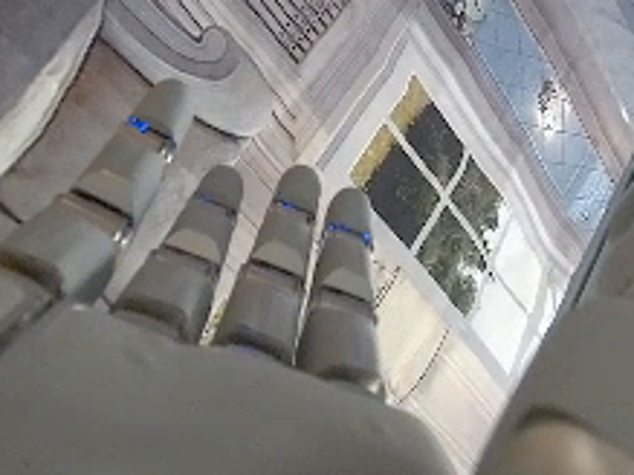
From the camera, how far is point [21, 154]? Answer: 55.2 centimeters
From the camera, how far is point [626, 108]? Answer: 107.1 centimeters
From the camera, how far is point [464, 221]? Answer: 86.7 centimeters
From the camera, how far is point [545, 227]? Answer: 96.9 centimeters
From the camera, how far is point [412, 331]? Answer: 82.1 centimeters
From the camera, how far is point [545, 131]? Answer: 96.6 centimeters
